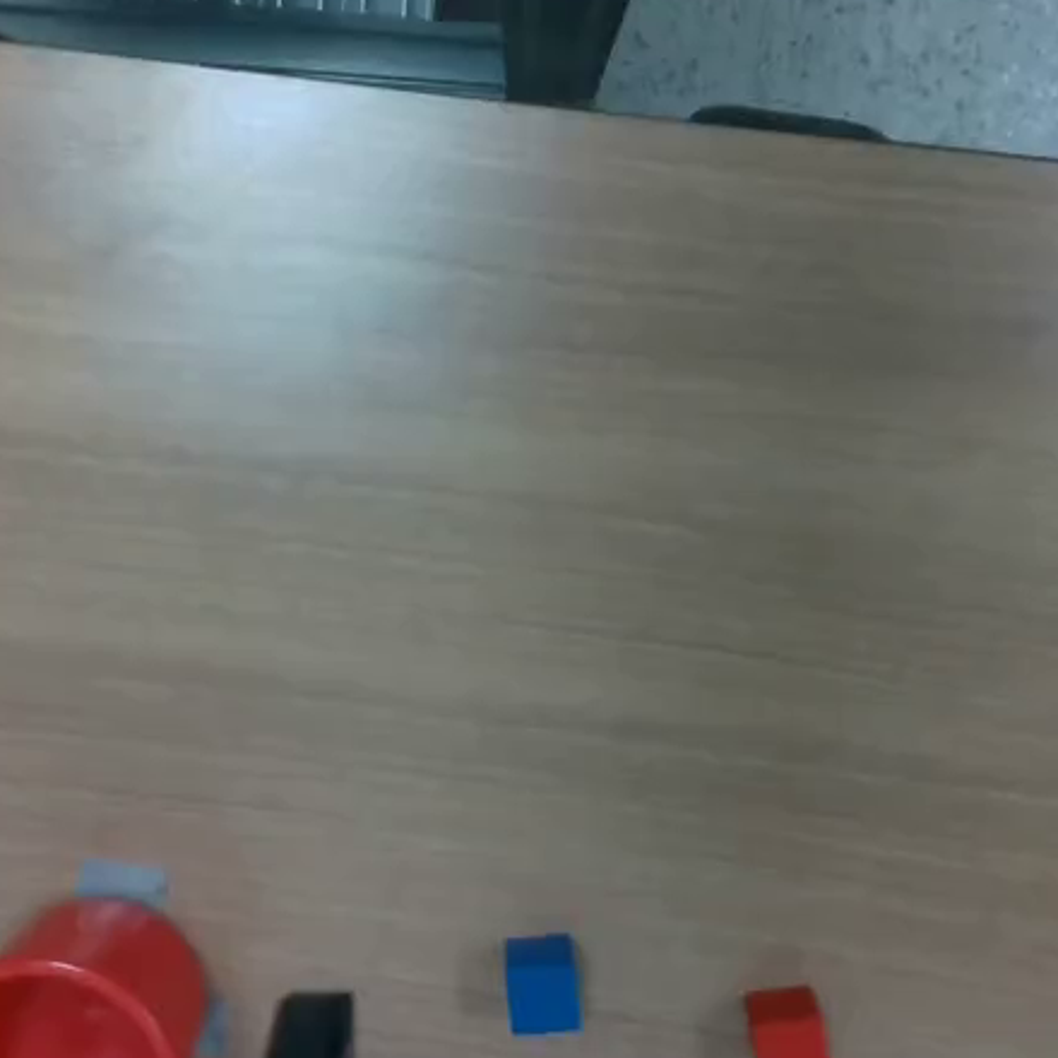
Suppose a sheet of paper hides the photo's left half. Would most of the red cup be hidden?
yes

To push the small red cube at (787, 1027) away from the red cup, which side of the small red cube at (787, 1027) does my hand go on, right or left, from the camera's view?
left

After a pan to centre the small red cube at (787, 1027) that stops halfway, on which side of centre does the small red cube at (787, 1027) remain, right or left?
right

